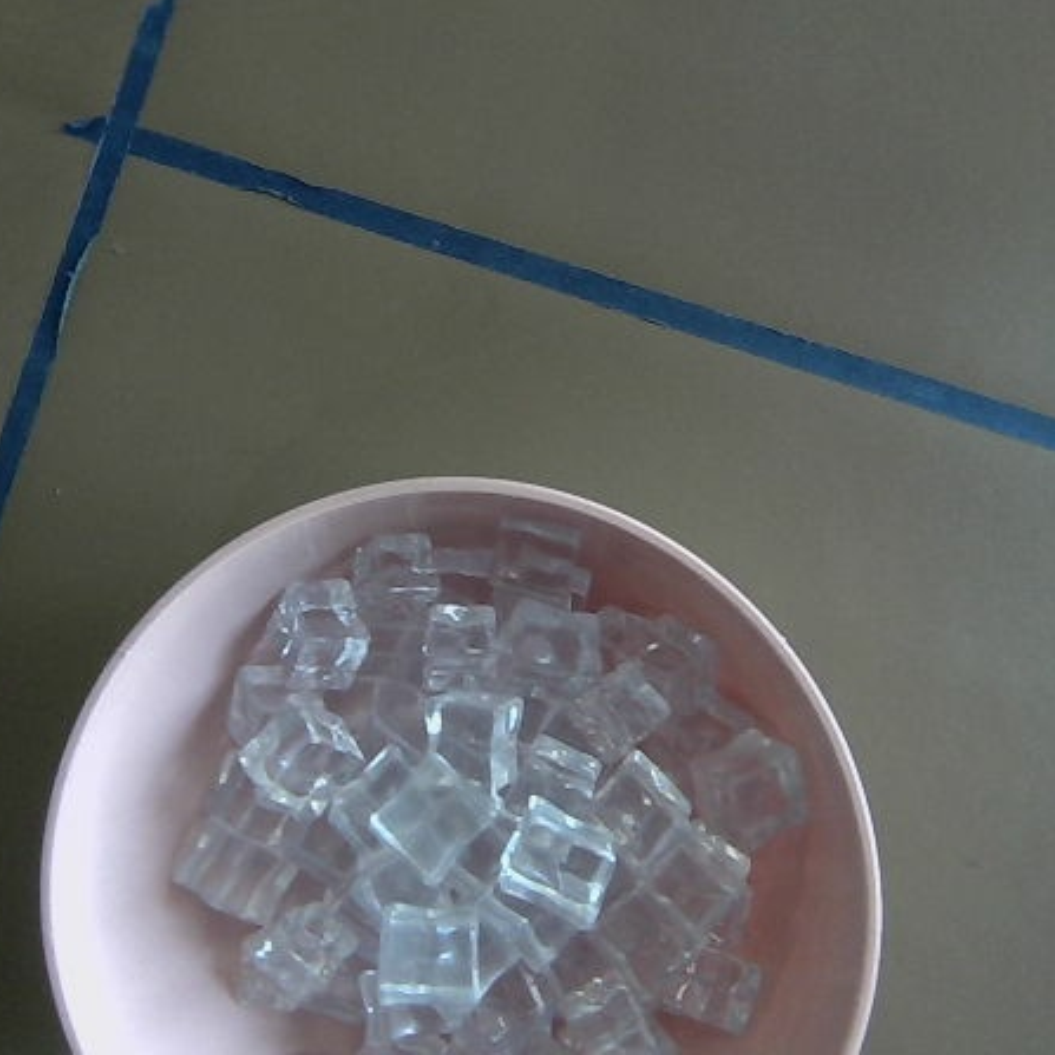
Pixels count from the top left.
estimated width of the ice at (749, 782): 0.031 meters.
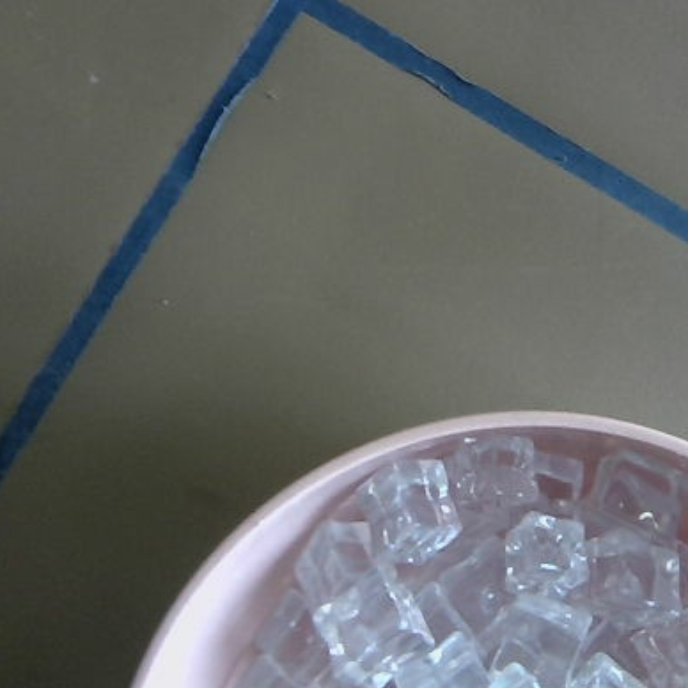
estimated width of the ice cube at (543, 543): 0.023 meters.
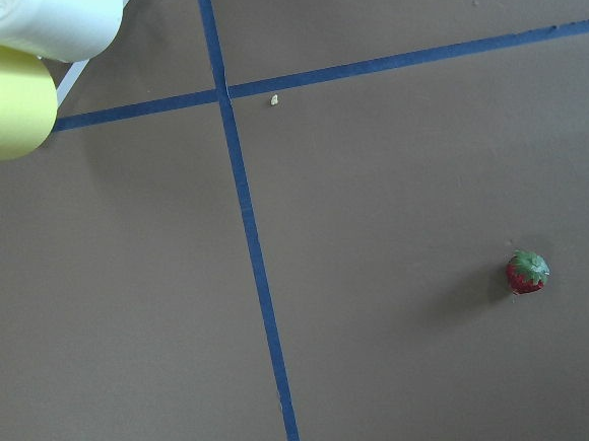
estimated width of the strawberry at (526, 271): 0.030 meters.
